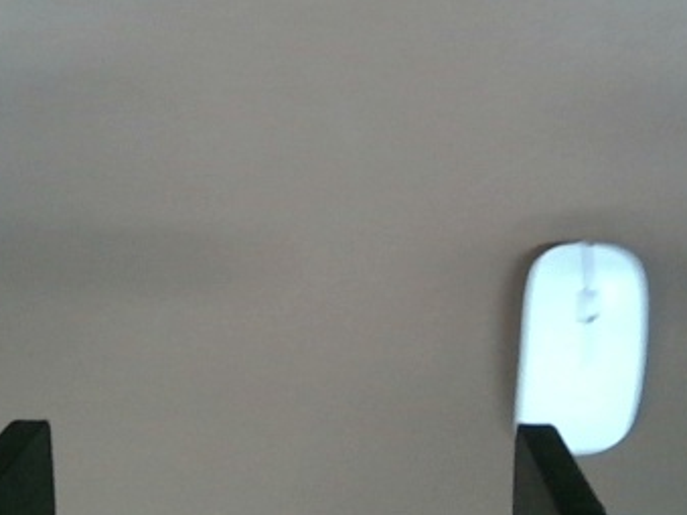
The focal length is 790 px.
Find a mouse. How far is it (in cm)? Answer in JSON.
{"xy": [580, 378], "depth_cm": 38.3}
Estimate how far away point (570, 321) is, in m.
0.378
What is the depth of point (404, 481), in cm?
42.3
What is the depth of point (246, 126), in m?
0.389
